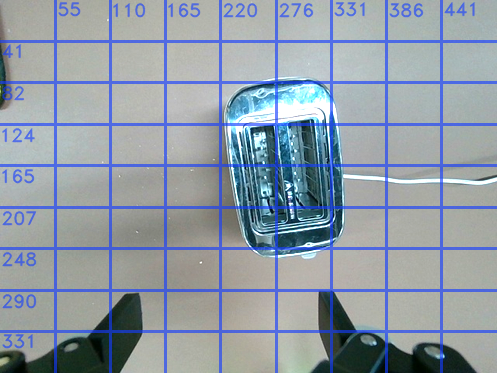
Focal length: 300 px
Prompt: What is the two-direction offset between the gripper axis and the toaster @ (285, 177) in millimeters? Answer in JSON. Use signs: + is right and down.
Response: {"right_mm": 63, "down_mm": -44}

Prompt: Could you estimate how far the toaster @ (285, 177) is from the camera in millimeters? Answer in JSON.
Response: {"answer_mm": 423}

